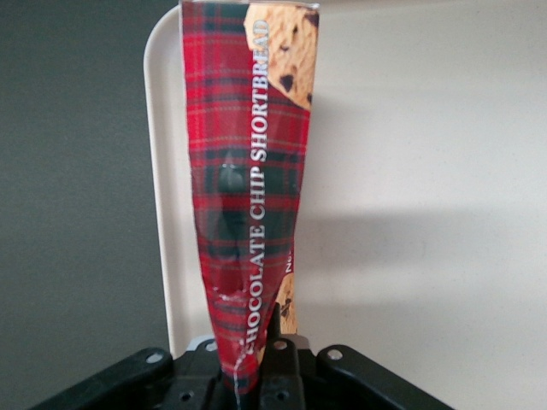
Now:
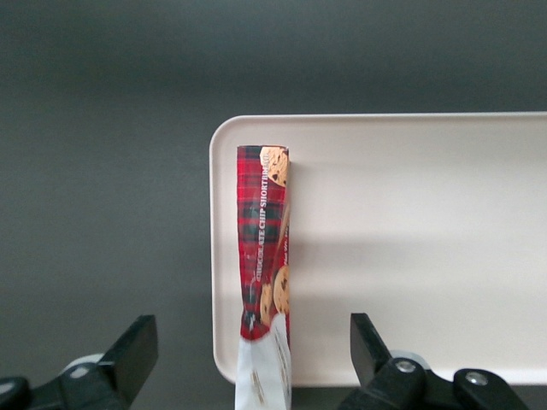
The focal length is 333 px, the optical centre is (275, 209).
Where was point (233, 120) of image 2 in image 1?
hidden
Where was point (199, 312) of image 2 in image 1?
[150, 348]
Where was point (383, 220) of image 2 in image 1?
[464, 176]
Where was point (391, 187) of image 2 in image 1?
[478, 114]
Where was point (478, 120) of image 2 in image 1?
out of view
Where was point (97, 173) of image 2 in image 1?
out of view
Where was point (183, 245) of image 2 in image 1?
[115, 238]
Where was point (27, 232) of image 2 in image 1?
out of view
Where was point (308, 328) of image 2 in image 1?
hidden
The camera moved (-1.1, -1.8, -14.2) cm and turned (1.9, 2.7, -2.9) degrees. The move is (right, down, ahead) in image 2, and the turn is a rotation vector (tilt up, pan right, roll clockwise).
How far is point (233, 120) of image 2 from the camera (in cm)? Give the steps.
Same point in image 1: hidden, so can't triangulate
Estimated depth: about 32.3 cm
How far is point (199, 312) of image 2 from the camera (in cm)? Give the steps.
Same point in image 1: (150, 348)
Lens distortion: small
Corrected for the turn = (150, 348) rotated by (-1.9, -2.7, 2.9) degrees = (122, 357)
Parallax in x = 122 - 199 = -77 px
Pixels from centre = 122 - 275 = -153 px
Depth = (focal length * move right - pixels from centre * move ahead) / parallax = (333 * (-1.1) - (-153) * (-14.2)) / (-77) = (-366.3 - 2172.6) / (-77) = -2538.9 / (-77) = 33.0 cm
